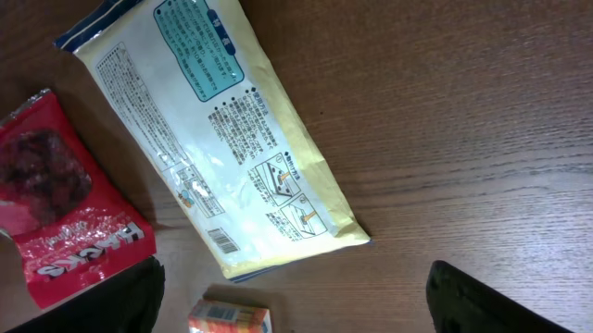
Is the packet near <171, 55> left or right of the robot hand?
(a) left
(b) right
a
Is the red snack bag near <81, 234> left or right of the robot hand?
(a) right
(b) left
b
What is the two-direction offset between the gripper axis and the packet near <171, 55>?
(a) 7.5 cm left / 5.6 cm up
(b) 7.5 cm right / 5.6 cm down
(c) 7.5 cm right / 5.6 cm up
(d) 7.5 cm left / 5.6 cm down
a
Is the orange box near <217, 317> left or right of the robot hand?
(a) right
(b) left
b
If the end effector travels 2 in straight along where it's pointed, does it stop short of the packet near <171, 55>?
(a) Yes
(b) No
a
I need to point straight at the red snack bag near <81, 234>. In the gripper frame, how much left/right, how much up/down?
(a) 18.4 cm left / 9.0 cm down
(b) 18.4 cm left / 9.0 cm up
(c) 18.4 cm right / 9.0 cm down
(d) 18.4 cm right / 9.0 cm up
a
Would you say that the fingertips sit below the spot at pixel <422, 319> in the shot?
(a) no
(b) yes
a
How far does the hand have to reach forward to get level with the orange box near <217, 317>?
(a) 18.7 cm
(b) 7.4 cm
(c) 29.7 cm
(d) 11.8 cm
d
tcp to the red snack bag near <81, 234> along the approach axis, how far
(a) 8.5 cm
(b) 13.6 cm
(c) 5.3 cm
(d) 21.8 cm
b
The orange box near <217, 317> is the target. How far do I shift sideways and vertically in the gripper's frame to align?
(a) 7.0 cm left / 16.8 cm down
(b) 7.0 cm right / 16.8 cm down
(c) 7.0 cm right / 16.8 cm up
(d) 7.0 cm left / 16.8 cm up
a
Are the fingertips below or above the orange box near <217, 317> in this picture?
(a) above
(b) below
a
